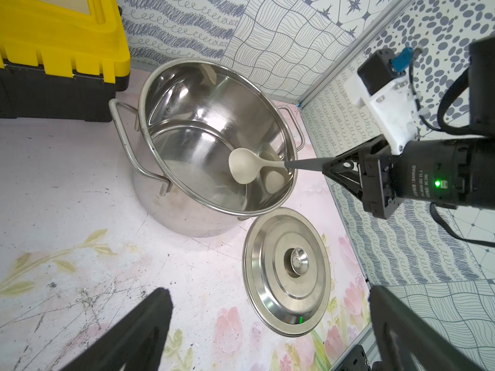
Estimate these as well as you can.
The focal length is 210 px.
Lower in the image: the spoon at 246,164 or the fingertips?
The fingertips
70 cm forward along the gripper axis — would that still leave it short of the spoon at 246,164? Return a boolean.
False
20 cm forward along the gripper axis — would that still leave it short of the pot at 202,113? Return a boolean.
True
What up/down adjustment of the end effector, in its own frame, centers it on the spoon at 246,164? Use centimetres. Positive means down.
8.9
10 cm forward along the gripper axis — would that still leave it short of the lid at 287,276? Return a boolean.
True
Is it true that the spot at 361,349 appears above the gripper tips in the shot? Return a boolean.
False
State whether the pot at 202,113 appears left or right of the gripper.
left
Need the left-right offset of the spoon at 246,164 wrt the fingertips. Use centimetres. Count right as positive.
-5.1
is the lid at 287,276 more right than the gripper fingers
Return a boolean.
True
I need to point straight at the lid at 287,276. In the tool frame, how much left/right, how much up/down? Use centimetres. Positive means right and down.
4.0, 30.1
